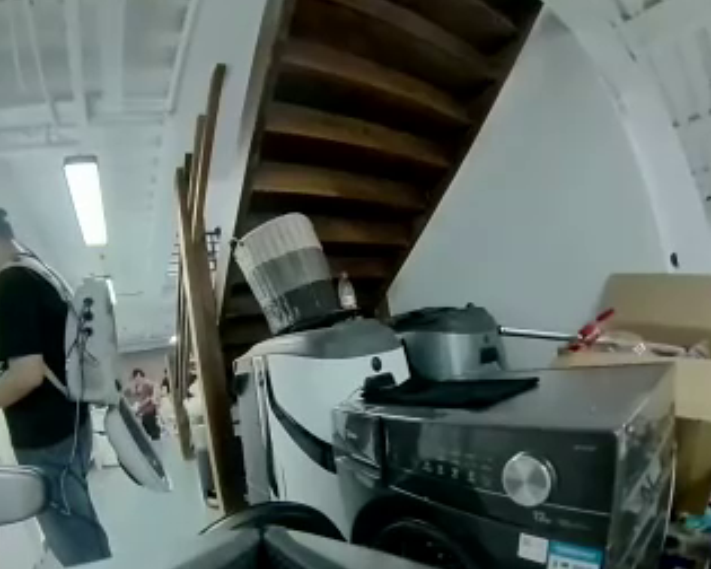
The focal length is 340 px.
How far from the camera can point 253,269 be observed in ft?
4.529

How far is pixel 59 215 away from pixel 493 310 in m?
3.374

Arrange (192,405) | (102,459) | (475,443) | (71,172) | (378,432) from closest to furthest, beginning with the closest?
(475,443) → (378,432) → (71,172) → (192,405) → (102,459)

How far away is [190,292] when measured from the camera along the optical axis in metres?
1.916

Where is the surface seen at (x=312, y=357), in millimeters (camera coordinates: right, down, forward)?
(-136, 237, 1093)

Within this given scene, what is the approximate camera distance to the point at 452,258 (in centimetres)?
217.1

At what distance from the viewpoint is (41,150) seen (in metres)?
1.391

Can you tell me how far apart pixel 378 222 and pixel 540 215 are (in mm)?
934

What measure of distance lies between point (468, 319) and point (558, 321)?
0.517 metres

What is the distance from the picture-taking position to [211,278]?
1.990 meters

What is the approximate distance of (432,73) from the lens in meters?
1.713

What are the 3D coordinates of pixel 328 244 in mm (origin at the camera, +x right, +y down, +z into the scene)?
(-158, -239, 2092)

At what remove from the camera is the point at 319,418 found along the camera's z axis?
104.1cm

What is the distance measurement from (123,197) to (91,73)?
5.091 ft

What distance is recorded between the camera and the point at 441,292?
2239mm

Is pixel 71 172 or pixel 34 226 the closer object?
pixel 71 172

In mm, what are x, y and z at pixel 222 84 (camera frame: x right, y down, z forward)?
(-592, -1005, 1534)

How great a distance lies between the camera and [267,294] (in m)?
1.377

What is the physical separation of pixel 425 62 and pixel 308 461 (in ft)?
6.049

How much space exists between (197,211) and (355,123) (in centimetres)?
101.8

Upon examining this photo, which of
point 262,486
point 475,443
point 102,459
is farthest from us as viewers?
point 102,459

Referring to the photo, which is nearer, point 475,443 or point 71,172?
point 475,443

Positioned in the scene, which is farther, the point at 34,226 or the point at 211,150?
the point at 34,226
